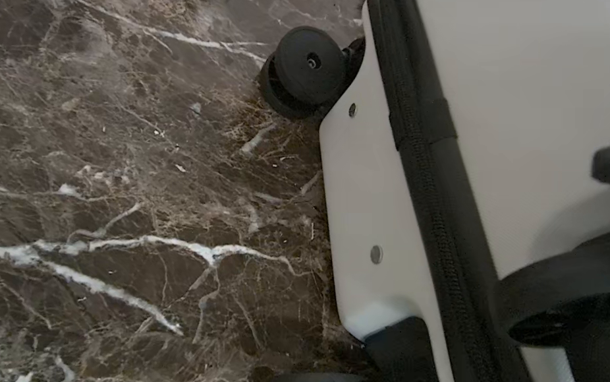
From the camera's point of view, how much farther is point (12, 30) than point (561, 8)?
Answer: 6.3 centimeters
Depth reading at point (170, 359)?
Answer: 24.3 centimeters
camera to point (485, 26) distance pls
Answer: 23.4 centimeters
